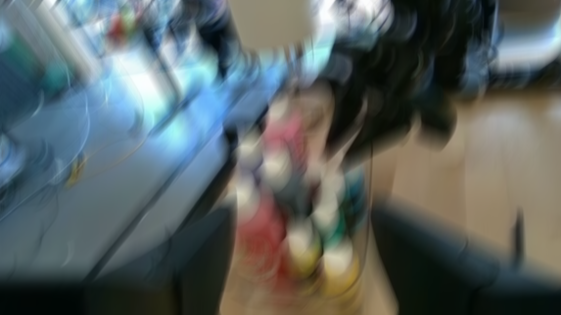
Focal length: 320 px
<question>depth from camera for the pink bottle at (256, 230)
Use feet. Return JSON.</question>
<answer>{"result_ft": 1.0}</answer>
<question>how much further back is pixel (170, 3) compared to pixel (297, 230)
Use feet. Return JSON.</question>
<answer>{"result_ft": 10.6}</answer>
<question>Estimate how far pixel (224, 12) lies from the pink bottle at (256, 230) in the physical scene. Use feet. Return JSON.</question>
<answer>{"result_ft": 6.4}</answer>
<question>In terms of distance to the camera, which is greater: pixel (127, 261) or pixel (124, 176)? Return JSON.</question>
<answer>{"result": "pixel (124, 176)"}</answer>
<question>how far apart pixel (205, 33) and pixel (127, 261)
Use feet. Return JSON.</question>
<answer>{"result_ft": 9.0}</answer>
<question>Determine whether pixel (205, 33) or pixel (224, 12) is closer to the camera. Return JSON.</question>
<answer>{"result": "pixel (224, 12)"}</answer>
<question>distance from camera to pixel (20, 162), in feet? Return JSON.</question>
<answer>{"result_ft": 8.7}</answer>
